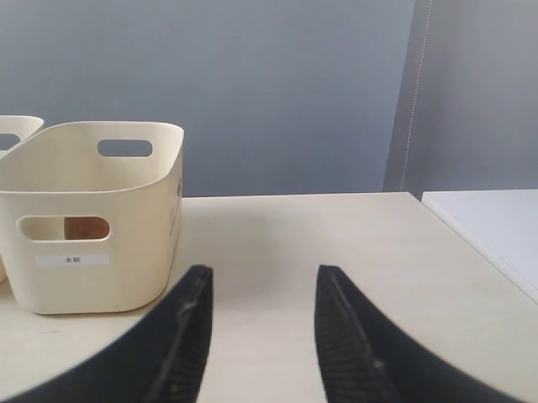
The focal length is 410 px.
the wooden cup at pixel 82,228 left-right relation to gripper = left
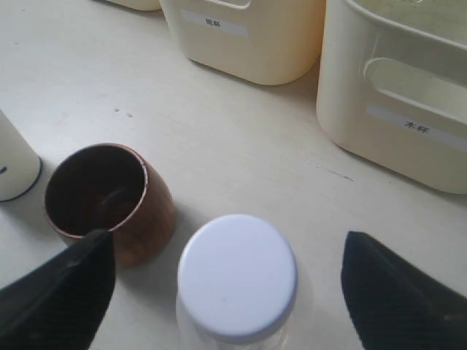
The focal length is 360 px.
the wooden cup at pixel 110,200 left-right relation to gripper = left
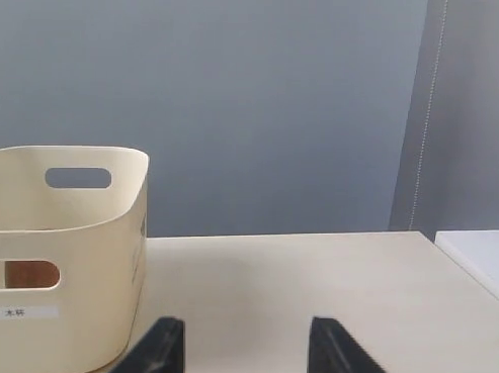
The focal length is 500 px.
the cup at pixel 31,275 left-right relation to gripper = left
